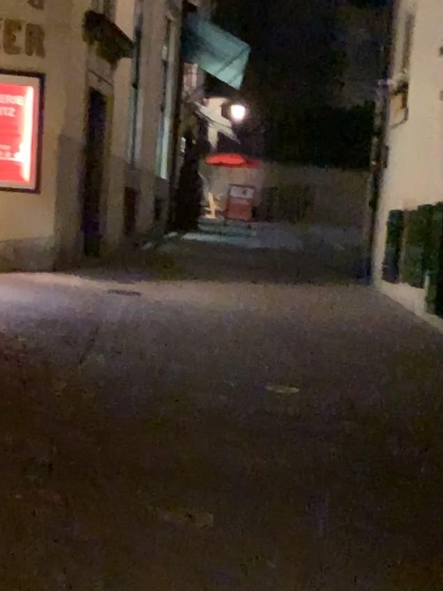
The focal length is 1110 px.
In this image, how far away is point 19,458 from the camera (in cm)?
473

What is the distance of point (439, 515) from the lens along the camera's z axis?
4.25 m

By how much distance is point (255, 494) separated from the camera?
4.41 metres

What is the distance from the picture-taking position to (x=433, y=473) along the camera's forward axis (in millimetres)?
4822

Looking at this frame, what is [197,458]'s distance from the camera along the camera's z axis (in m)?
4.89

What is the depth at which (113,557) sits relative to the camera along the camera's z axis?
364cm
